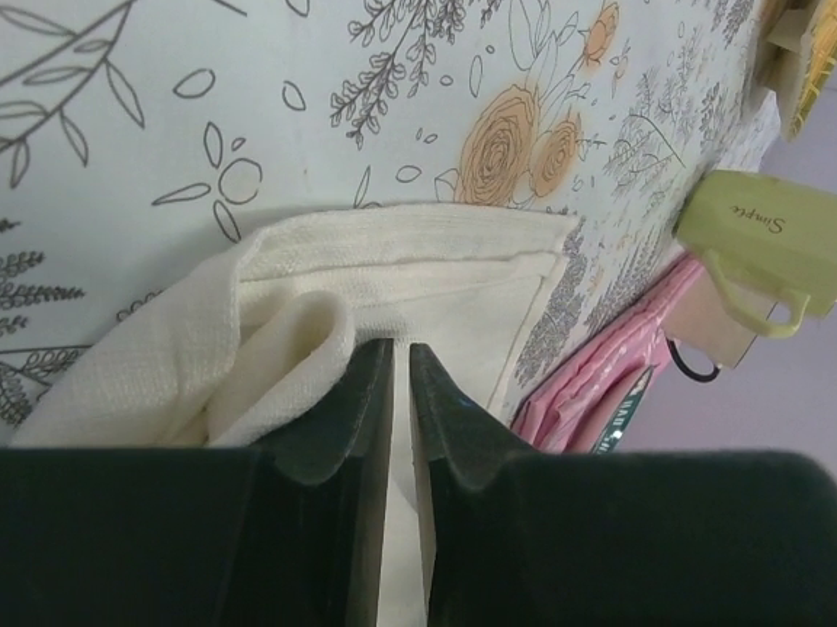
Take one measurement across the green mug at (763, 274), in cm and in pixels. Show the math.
True span ≈ 10.5 cm
Edges: (748, 327), (791, 184)
Span in the image = √((791 - 748)² + (327 - 184)²) = 149 px
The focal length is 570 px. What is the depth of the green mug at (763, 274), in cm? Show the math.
Depth = focal length · true span / span in the image = 570 · 10.5 / 149 = 40.2 cm
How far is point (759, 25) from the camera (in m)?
0.340
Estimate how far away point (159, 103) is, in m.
0.075
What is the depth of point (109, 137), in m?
0.072
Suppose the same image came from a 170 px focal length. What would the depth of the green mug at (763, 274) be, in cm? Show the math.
Depth = focal length · true span / span in the image = 170 · 10.5 / 149 = 12.0 cm
